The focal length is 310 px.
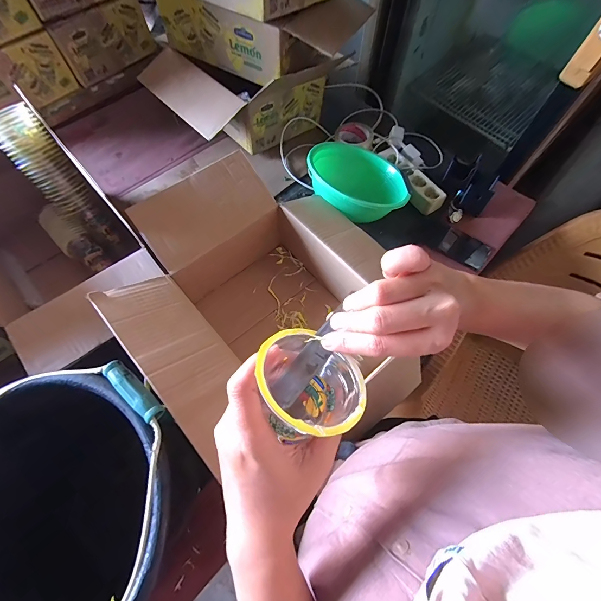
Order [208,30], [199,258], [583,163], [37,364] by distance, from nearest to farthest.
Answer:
[37,364] < [199,258] < [208,30] < [583,163]

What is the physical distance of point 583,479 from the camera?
183mm

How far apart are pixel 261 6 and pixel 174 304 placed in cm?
56.4

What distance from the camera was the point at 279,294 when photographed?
25.20 inches

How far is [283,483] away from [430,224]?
0.68 m

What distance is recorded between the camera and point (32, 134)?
512 mm

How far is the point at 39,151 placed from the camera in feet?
1.72

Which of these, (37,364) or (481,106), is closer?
(37,364)

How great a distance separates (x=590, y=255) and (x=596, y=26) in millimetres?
513

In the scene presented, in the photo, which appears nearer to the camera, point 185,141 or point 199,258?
point 199,258

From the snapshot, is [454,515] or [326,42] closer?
[454,515]

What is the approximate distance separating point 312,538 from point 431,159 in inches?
32.96

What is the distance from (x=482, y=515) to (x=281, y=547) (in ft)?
0.43

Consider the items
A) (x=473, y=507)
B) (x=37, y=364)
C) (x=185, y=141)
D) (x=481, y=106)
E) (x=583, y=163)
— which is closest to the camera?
(x=473, y=507)

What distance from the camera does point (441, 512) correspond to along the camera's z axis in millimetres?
216

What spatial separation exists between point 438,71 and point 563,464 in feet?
3.72

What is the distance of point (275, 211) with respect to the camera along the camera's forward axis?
0.58 meters

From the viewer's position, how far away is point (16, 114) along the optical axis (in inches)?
19.90

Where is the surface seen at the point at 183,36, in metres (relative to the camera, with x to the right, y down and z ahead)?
(-0.279, -0.629, 0.747)

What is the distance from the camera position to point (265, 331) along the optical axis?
602 mm

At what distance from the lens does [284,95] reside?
735 millimetres

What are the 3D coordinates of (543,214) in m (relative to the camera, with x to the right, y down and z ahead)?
(0.906, -0.321, 1.169)

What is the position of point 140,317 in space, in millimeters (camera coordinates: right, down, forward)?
(-224, 24, 437)
